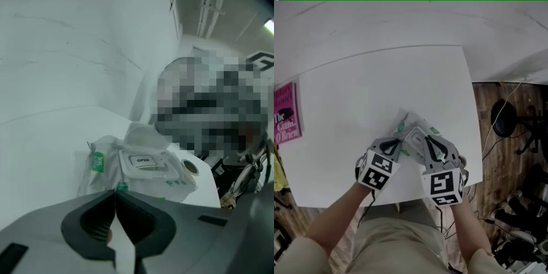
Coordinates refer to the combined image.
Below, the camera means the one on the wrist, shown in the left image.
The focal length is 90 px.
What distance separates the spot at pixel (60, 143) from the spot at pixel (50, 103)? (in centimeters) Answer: 21.4 cm
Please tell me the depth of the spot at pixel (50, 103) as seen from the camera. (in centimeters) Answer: 23.7 cm
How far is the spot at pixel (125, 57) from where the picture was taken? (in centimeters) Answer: 49.1 cm
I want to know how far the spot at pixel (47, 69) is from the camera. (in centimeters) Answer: 17.1 cm
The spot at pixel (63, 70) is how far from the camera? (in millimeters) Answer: 227 mm
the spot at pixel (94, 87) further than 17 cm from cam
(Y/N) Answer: Y
